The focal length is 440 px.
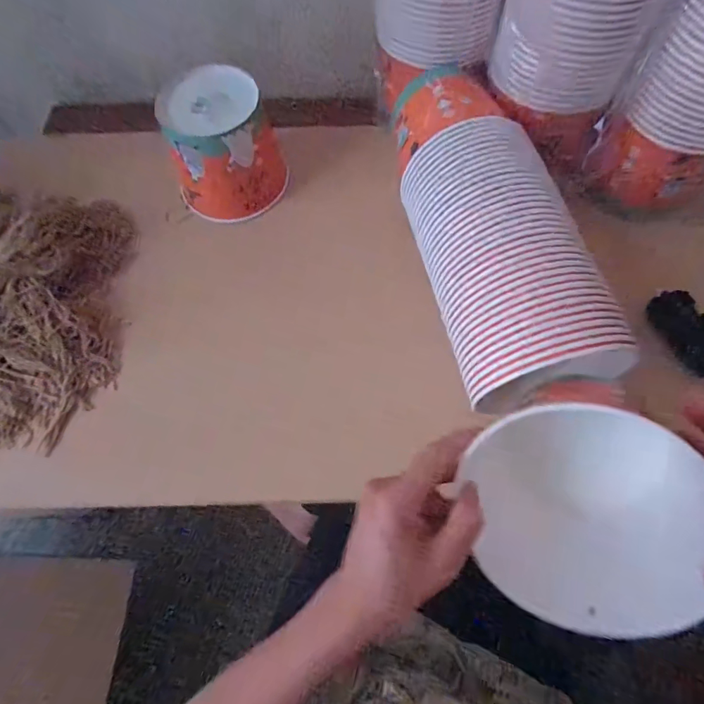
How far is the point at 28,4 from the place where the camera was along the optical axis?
2.429 ft

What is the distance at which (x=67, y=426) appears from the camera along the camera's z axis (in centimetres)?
52.9

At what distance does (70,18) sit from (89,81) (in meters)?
0.09

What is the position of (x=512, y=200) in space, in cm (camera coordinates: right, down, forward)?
(16.8, -15.9, 46.4)

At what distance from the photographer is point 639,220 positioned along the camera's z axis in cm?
56.6

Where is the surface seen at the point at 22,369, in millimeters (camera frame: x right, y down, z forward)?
(-402, 21, 539)

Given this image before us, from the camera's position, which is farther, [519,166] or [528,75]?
[528,75]

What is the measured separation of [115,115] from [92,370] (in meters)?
0.55

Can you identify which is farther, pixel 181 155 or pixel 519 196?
pixel 181 155

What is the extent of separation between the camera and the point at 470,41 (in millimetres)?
530

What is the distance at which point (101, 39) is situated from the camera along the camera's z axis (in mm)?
771

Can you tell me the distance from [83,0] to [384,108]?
55.6cm

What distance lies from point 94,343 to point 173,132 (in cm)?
28.6

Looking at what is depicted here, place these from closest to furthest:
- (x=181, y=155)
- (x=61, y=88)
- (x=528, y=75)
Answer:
(x=528, y=75) < (x=181, y=155) < (x=61, y=88)

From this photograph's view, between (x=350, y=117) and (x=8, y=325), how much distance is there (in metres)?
0.59

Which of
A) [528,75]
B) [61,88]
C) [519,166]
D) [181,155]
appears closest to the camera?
[519,166]

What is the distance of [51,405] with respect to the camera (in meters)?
0.54

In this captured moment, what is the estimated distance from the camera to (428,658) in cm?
39.1

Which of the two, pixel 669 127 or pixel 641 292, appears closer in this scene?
pixel 669 127

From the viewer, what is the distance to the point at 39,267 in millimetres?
557

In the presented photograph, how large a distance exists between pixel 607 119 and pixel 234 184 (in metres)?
0.47

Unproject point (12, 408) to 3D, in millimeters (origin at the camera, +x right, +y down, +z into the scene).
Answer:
(-407, 68, 530)

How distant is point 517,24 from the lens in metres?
0.49
